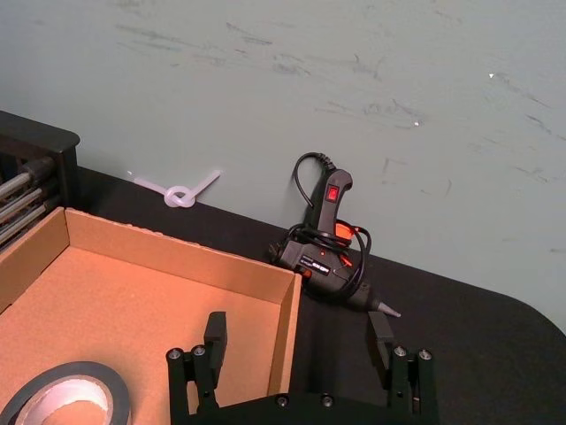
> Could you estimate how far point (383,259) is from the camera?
38.3 cm, roughly.
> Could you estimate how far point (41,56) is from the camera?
31.9 cm, roughly.
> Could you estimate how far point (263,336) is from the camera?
27.1 cm, roughly.
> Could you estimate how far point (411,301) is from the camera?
34.2 cm, roughly.
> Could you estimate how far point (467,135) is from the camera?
28.8 cm, roughly.
